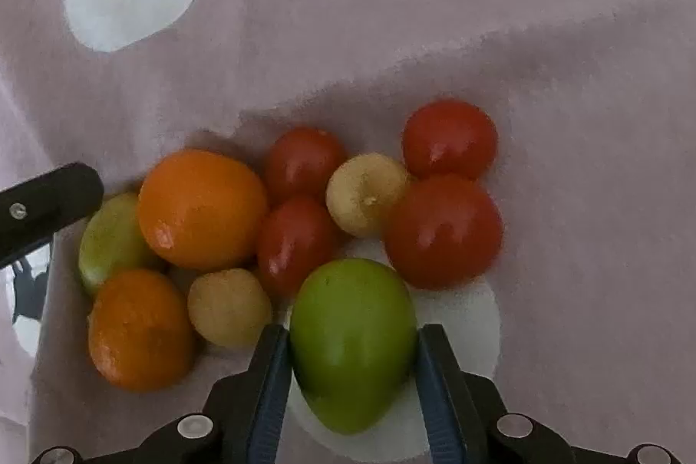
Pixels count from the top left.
Relative to the yellow-green fruit at 112,240, tell me if the green fruit at 352,343 is right or left in the image.
[a] left
[b] right
b
Does the green fruit at 352,343 measure narrower than 4.8 centimeters?
[a] Yes
[b] No
a
Quick one: is the yellow-green fruit at 112,240 closer to the lens than the green fruit at 352,343, or farther?
[a] closer
[b] farther
b
To place the yellow-green fruit at 112,240 at the green fruit at 352,343, would a person move it down or up in the picture?
[a] down
[b] up
a
